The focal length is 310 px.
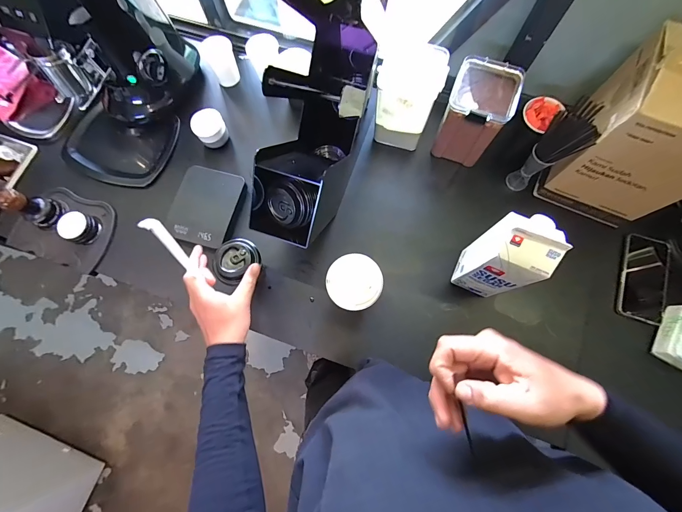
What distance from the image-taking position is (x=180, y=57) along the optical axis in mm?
690

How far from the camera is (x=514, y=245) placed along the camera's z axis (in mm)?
402

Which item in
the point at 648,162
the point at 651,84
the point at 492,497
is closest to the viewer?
the point at 492,497

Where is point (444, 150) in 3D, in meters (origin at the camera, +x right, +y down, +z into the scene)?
(0.213, -0.217, 0.638)

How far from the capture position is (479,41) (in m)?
0.58

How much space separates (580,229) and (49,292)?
2.22 m

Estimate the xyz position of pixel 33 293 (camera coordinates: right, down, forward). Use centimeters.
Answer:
(-160.4, 19.7, 161.7)

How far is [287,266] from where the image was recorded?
629 millimetres

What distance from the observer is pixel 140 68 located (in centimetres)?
62.0

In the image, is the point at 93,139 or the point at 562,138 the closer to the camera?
the point at 562,138

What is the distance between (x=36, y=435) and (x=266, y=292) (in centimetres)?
165.7

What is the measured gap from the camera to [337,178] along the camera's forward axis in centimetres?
63.4

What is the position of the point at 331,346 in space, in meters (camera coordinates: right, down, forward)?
(-0.018, 0.171, 0.586)

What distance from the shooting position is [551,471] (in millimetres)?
272

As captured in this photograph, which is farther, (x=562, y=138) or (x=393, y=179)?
(x=393, y=179)

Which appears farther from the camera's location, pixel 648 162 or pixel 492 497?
pixel 648 162

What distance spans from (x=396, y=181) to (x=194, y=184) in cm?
43.2

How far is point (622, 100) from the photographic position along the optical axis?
0.45 m

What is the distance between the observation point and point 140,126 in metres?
0.73

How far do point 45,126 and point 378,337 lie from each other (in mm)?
929

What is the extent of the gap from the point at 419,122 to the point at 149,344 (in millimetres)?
1601

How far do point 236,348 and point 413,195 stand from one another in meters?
0.48

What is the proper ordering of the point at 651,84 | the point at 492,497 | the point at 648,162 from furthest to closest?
the point at 648,162 > the point at 651,84 > the point at 492,497
